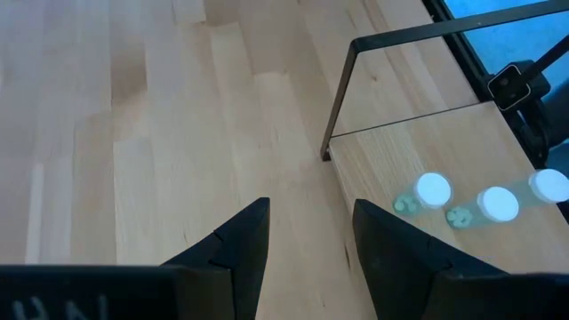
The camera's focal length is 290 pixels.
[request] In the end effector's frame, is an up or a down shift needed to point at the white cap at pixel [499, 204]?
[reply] down
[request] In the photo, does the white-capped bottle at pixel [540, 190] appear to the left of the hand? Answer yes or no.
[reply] no
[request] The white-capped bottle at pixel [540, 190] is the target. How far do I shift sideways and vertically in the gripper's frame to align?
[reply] right by 7.5 in, then down by 1.7 in
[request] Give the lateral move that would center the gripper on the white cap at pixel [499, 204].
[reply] right by 6.0 in
